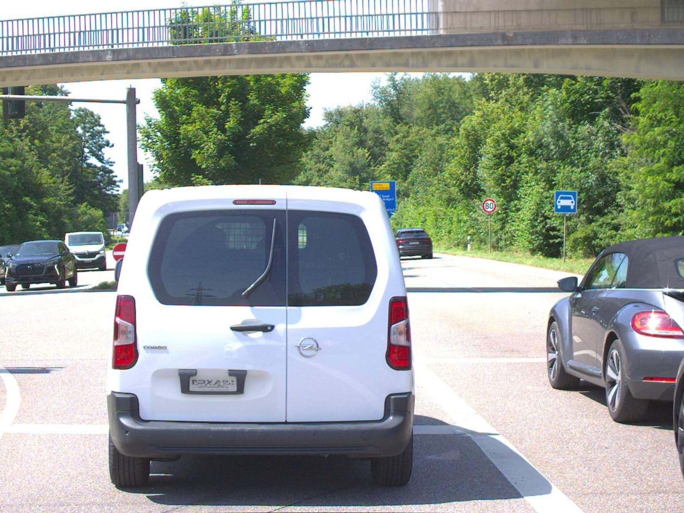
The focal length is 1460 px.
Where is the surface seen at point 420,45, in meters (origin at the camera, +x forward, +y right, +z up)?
(35.91, 1.91, 5.14)

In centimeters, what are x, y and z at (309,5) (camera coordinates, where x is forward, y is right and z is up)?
(3707, -83, 632)

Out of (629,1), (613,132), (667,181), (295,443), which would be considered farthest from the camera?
(613,132)

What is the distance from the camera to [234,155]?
48.0 meters

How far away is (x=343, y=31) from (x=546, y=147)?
2720 cm

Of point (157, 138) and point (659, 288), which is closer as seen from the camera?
point (659, 288)

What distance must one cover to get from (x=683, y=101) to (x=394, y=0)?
48.3 feet

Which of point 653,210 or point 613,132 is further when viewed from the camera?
point 613,132

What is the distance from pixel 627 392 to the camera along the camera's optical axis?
1187cm

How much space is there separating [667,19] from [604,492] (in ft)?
107

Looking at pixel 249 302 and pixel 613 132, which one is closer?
pixel 249 302

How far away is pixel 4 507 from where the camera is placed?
8.13 metres

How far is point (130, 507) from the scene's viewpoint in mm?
8154

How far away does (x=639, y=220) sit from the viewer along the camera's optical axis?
1994 inches

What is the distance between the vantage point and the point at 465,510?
8.07 metres

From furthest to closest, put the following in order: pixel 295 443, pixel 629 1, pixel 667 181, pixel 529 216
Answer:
pixel 529 216 > pixel 667 181 > pixel 629 1 > pixel 295 443

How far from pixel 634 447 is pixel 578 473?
1.47 metres

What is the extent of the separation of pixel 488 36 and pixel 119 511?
2867 cm

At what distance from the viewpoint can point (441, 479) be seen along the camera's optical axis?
358 inches

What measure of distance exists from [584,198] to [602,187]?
176cm

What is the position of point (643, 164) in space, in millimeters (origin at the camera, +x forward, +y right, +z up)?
(52014, 10652, 3238)

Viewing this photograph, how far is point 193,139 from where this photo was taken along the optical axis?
4854cm

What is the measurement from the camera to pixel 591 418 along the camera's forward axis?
12.2 meters
